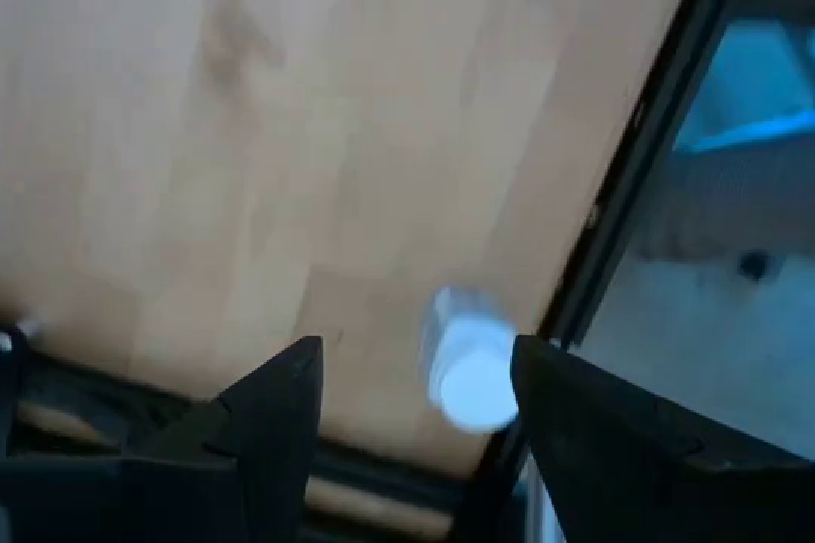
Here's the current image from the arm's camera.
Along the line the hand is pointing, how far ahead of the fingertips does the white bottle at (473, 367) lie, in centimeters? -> It's 11.7 cm.
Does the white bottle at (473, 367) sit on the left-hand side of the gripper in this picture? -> no
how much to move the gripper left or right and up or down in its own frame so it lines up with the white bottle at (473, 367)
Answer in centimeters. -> It's 4.2 cm to the right and 7.1 cm down.
